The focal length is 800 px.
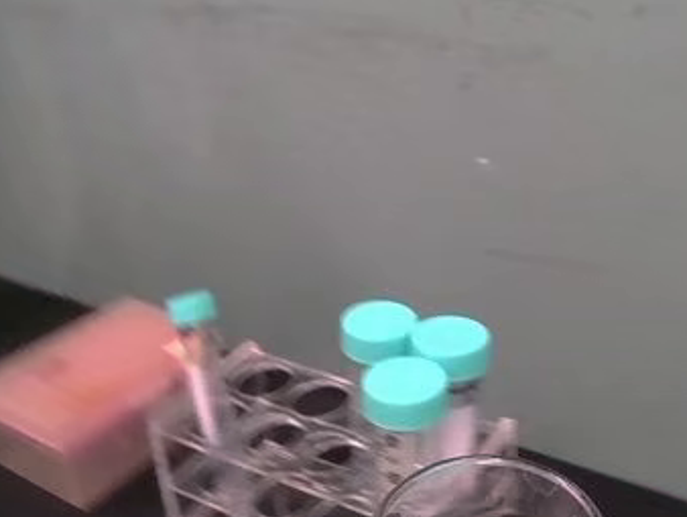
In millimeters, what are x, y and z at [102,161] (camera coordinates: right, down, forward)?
(-298, -121, 1030)

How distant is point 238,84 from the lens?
84.6 centimetres

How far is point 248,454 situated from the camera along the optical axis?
38.5 centimetres

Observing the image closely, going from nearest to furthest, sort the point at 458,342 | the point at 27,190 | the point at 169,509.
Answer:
the point at 458,342 → the point at 169,509 → the point at 27,190

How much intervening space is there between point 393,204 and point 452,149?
94mm

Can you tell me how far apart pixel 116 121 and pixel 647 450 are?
70.1cm

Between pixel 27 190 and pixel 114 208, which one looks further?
pixel 27 190

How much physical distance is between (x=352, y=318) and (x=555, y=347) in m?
0.449

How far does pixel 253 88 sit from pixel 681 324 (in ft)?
1.574

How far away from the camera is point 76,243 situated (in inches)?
45.03

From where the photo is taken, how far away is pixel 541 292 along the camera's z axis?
0.741 m

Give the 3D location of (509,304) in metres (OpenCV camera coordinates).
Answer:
(0.161, 0.044, 0.766)

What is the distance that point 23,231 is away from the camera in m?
1.205

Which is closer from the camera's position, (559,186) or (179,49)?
(559,186)

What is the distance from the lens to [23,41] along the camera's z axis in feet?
3.345

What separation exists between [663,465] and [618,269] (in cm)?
20.9

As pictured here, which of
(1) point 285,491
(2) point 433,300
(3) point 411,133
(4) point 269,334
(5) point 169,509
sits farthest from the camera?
(4) point 269,334

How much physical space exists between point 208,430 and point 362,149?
444 millimetres

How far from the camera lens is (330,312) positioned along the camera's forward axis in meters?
0.912

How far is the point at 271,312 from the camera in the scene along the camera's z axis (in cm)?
97.0

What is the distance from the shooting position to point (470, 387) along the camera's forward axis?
13.36 inches

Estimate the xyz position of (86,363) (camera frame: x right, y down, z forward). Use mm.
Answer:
(-145, 60, 471)

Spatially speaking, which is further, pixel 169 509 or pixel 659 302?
pixel 659 302
